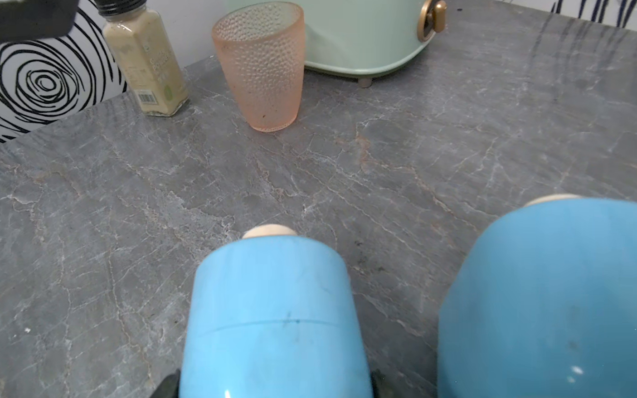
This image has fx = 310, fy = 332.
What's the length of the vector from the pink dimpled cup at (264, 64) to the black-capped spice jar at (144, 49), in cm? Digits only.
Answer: 12.8
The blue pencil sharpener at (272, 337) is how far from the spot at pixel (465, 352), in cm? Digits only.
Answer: 7.1
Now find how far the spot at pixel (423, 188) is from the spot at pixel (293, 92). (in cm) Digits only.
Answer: 12.7
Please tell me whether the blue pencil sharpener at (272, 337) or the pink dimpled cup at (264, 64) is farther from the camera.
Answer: pink dimpled cup
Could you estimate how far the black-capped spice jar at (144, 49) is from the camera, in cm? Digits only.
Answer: 26.5
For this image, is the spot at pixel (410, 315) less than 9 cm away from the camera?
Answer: No
